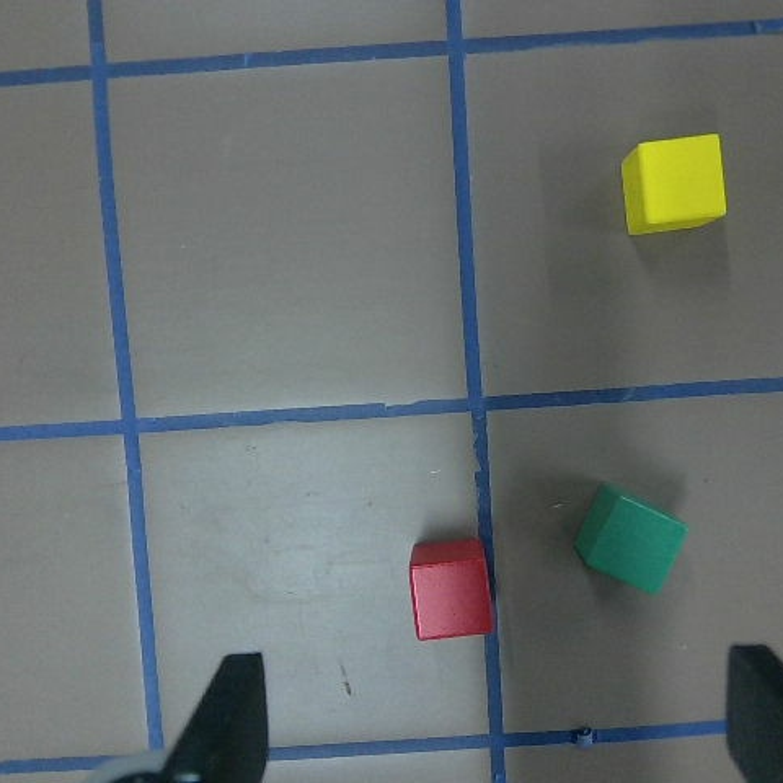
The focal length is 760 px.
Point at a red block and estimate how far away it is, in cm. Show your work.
Pixel: (447, 570)
Edges: (445, 542), (455, 636)
Apparent size = sqrt((455 - 445)^2 + (636 - 542)^2) = 95 px
Real size ≈ 6.1 cm
Depth = focal length * real size / apparent size = 760 * 6.1 / 95 = 48.8 cm
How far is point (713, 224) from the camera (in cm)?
50.8
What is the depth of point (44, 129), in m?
0.505
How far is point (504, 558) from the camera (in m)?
0.525
